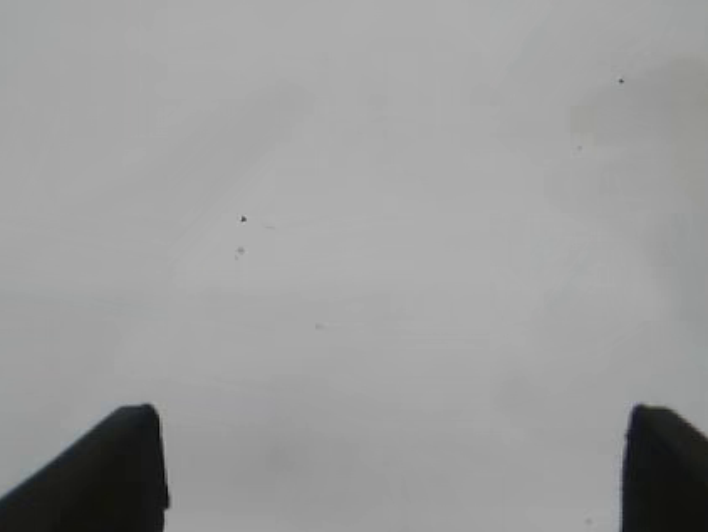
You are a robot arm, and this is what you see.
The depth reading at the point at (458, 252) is 0.405 metres.
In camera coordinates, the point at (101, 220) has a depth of 0.426 metres.
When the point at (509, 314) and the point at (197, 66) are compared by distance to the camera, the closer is the point at (509, 314).
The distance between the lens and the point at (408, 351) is 0.376 metres.
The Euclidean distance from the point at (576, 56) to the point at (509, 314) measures 0.176 metres.
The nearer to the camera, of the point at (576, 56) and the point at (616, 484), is the point at (616, 484).
